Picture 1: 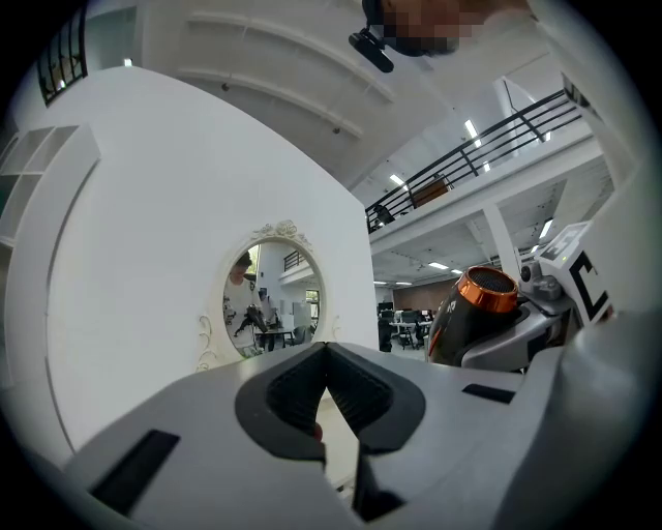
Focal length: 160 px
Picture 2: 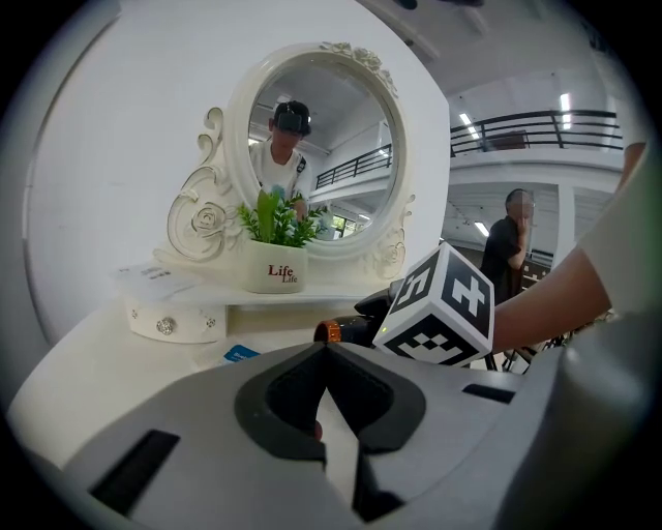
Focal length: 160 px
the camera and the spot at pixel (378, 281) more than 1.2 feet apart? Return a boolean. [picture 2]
true
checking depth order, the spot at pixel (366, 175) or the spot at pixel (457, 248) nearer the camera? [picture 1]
spot at pixel (457, 248)
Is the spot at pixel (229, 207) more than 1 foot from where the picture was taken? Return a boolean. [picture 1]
true
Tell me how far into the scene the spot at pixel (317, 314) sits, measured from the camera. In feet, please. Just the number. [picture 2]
1.3
